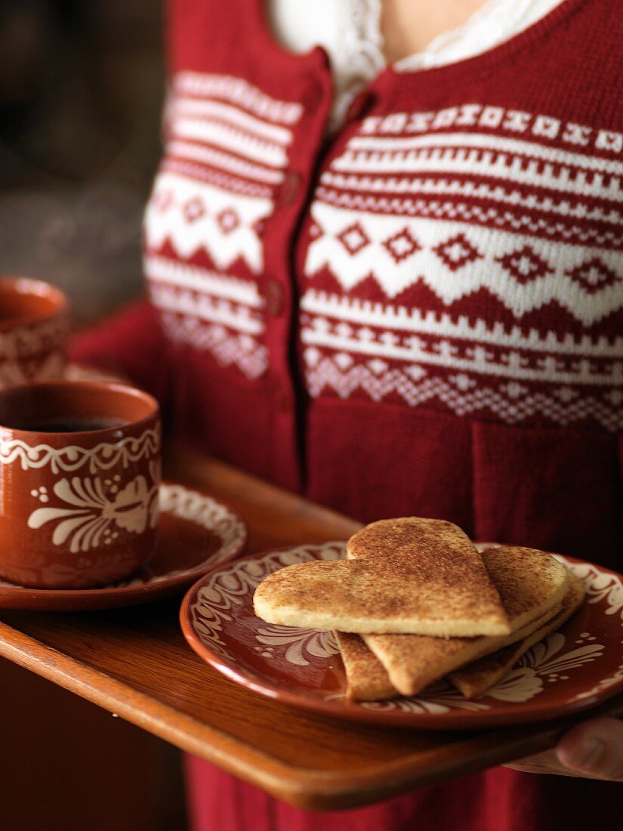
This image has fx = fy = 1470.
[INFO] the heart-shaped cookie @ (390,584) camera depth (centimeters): 57.8
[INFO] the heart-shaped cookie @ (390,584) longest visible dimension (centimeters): 9.2
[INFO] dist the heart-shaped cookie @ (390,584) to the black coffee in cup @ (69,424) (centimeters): 19.9
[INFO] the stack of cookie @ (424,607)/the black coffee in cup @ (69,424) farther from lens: black coffee in cup
